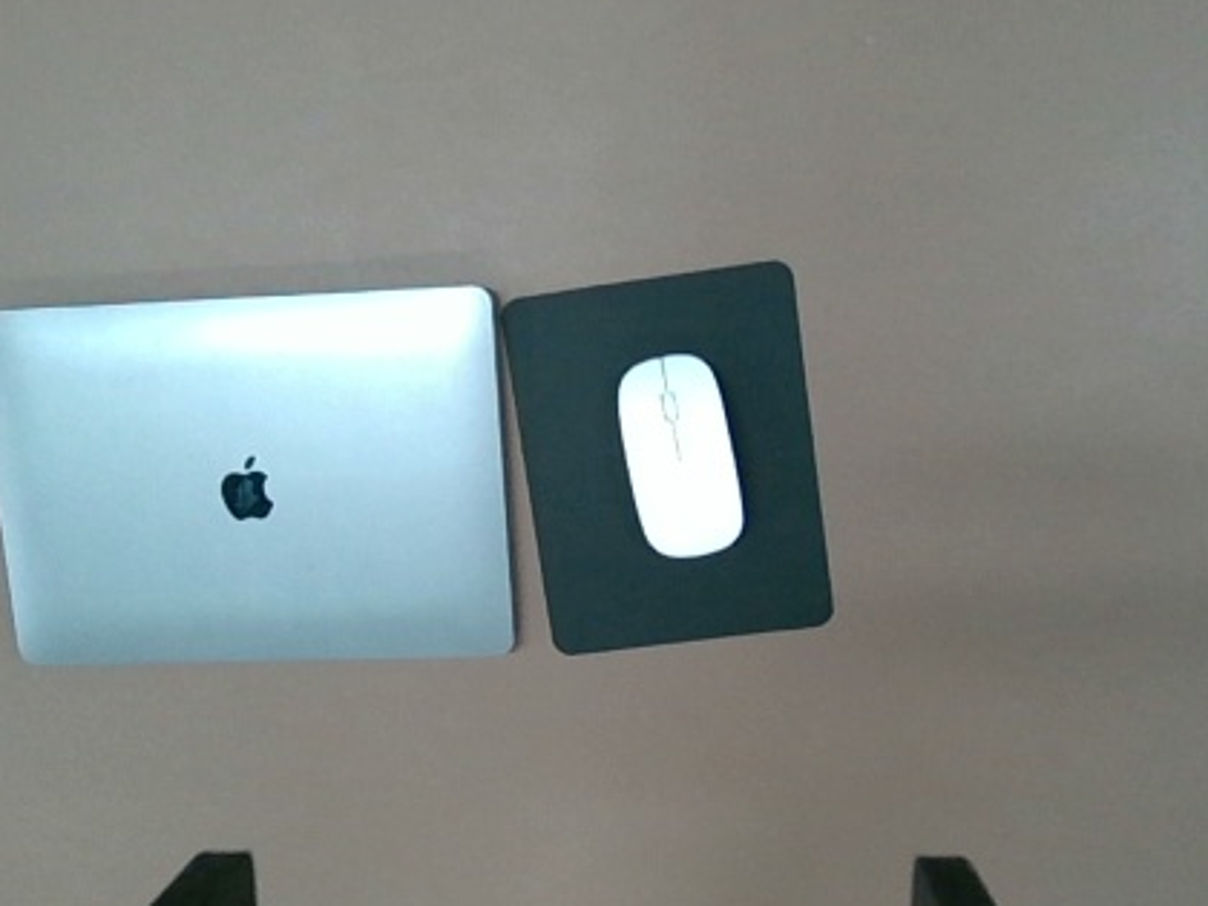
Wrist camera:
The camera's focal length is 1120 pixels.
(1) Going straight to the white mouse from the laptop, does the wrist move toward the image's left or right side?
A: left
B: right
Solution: B
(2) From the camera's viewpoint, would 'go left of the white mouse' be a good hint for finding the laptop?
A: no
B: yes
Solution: B
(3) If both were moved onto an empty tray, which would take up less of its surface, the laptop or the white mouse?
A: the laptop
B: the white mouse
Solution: B
